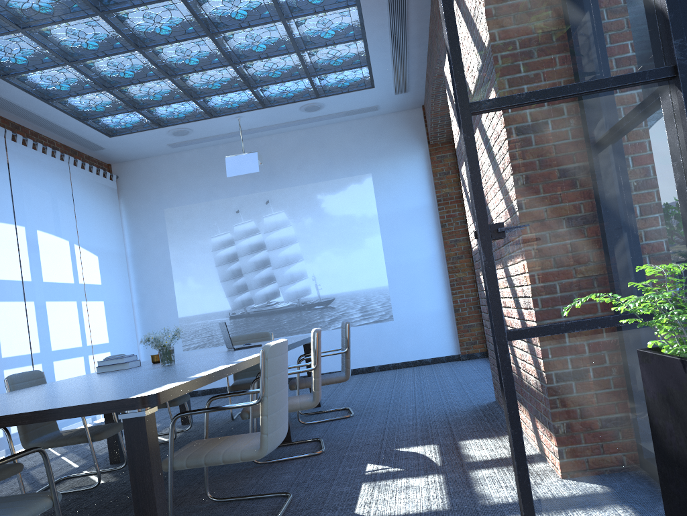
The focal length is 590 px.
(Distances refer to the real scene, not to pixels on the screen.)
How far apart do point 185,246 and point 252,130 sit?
2189mm

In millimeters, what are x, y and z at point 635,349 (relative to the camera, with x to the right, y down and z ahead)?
(1025, 238, 2086)

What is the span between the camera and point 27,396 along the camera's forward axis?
3430mm

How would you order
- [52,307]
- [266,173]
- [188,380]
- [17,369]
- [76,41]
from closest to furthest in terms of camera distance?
[188,380] < [76,41] < [17,369] < [52,307] < [266,173]

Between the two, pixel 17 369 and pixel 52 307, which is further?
pixel 52 307

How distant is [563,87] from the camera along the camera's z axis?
2.12 meters

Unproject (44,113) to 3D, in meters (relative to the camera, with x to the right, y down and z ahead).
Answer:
(-3.73, -2.09, 7.42)

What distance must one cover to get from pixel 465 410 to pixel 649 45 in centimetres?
370

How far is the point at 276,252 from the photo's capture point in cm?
956

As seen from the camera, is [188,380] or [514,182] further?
[188,380]

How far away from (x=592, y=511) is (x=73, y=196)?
322 inches

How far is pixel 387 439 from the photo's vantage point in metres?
4.58

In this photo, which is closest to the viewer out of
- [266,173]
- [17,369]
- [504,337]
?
[504,337]

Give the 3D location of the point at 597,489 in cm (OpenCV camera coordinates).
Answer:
(89, 73, 208)

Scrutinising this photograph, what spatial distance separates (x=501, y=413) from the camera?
491 cm

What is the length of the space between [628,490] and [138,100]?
7143 millimetres

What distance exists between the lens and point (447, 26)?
2157mm

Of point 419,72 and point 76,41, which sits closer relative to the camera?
point 76,41

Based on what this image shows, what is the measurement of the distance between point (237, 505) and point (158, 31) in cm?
463

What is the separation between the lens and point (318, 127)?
954cm

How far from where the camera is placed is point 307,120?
9139 mm

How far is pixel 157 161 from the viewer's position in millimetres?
9832

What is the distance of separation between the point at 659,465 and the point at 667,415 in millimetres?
130
